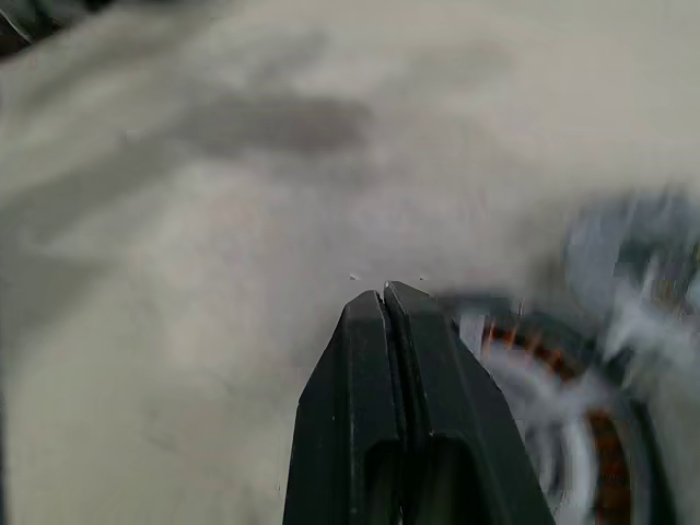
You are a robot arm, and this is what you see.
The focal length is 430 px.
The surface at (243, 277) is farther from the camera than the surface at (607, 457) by 8.9 cm.
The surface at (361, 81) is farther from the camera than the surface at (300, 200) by 5.0 cm.
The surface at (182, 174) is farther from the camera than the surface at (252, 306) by 8.2 cm.
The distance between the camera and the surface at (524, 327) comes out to 12.1 cm.
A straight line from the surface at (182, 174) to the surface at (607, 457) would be 25.7 cm long.
